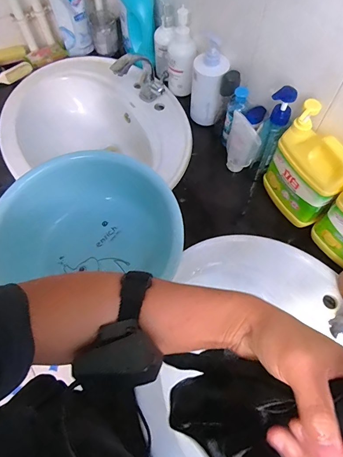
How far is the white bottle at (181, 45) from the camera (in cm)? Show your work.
Edges: (187, 8), (174, 95)
Real span: about 22.1 cm
Apparent span = sqrt((187 - 174)^2 + (95 - 8)^2) = 88 px
Focal length: about 330 px
Depth = focal length * real span / apparent span = 330 * 22.1 / 88 = 82.9 cm
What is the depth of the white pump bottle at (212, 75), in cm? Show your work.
Edges: (217, 38), (199, 125)
Real span: about 21.0 cm
Apparent span = sqrt((217 - 199)^2 + (125 - 38)^2) = 89 px
Depth = focal length * real span / apparent span = 330 * 21.0 / 89 = 77.9 cm
